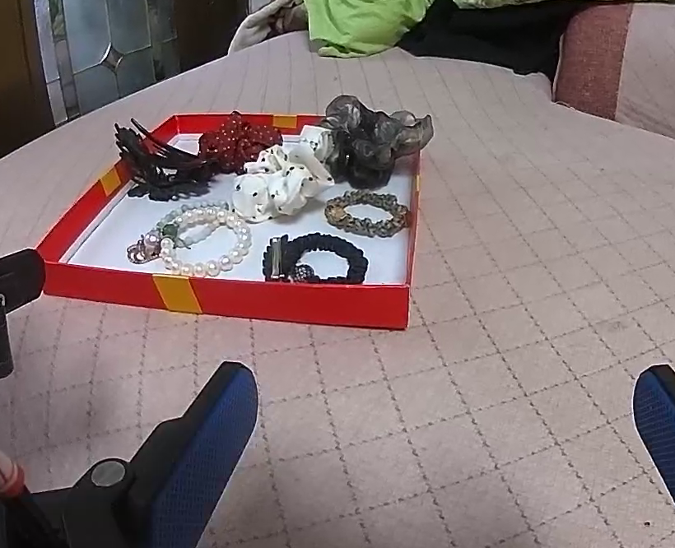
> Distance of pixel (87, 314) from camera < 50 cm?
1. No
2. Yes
2
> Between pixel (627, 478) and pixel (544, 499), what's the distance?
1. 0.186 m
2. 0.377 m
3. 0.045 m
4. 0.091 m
3
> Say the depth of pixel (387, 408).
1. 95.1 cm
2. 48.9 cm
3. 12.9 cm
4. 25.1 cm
4
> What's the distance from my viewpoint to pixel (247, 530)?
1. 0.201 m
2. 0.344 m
1
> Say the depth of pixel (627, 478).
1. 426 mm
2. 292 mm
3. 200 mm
3
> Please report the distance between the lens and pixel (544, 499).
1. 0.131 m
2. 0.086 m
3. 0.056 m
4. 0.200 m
4
